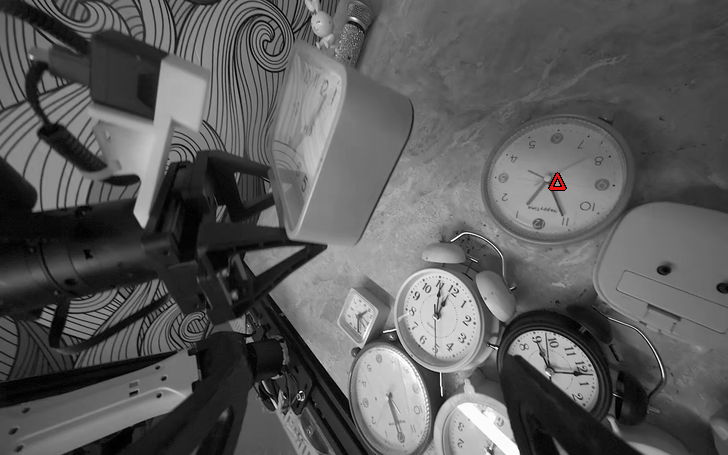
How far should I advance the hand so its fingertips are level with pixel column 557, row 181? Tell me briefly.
Around 0.178 metres to go.
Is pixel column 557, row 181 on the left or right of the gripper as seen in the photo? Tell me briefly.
Pixel column 557, row 181? right.
